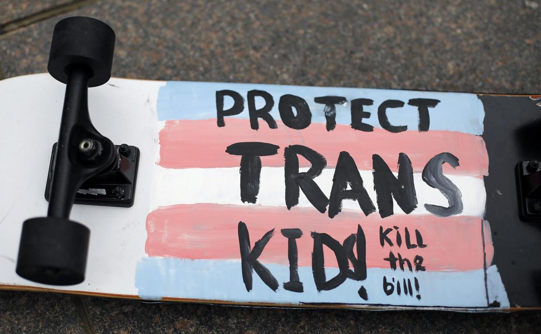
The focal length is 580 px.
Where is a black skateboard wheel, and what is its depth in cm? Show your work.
Pixel: (53, 251)
Endpoints: (19, 252), (87, 250)
Size in the image = √((87 - 19)² + (252 - 250)²) = 68 px
Actual size ≈ 5.4 cm
Depth = focal length × actual size / size in the image = 580 × 5.4 / 68 = 46.1 cm
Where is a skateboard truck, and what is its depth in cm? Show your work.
Pixel: (76, 159)
Endpoints: (61, 283), (93, 19)
Size in the image = √((93 - 61)² + (283 - 19)²) = 266 px
Actual size ≈ 23.2 cm
Depth = focal length × actual size / size in the image = 580 × 23.2 / 266 = 50.6 cm
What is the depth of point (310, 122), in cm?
61.1
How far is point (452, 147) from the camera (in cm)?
59.9
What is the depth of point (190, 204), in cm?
57.3
